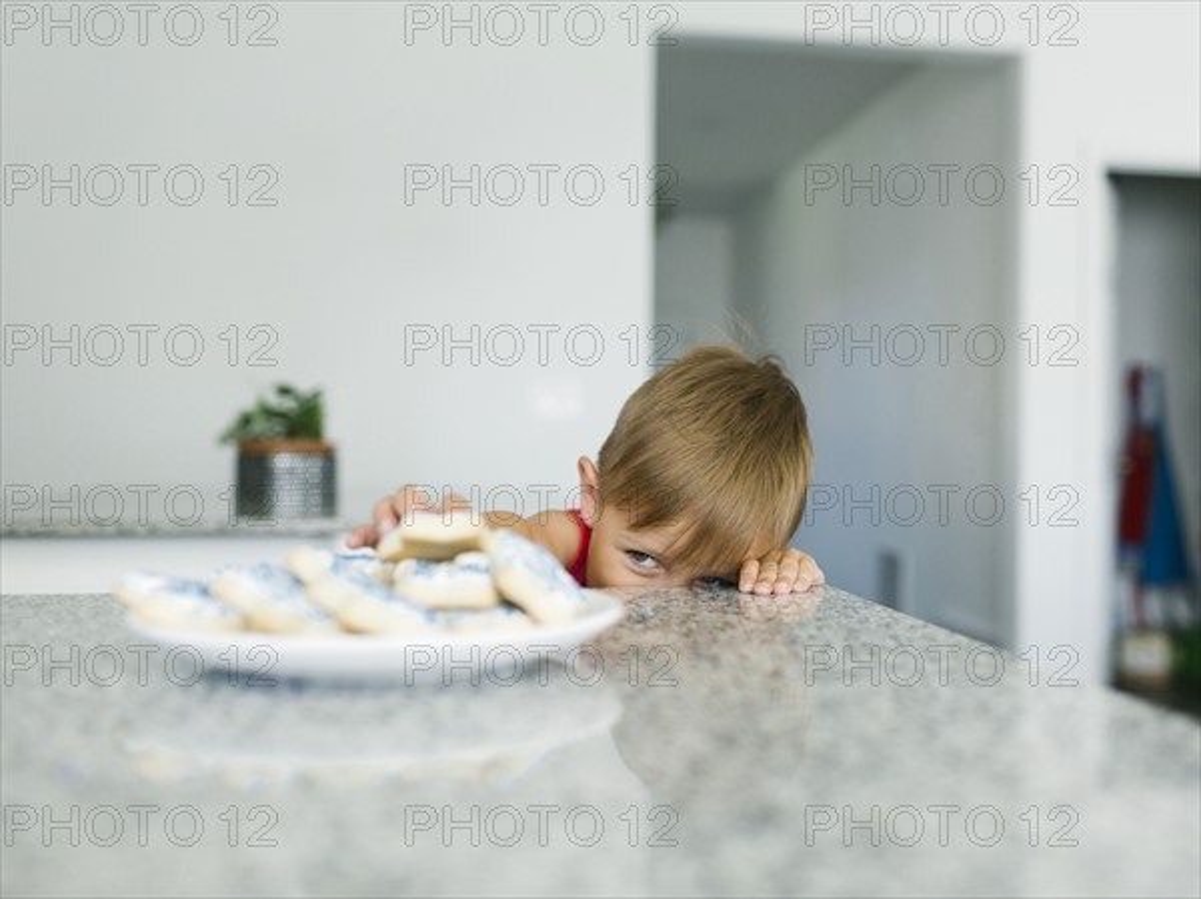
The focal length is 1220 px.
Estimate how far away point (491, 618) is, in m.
0.561
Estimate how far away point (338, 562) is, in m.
0.569
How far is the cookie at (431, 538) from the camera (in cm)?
61.1
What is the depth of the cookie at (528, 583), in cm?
56.7
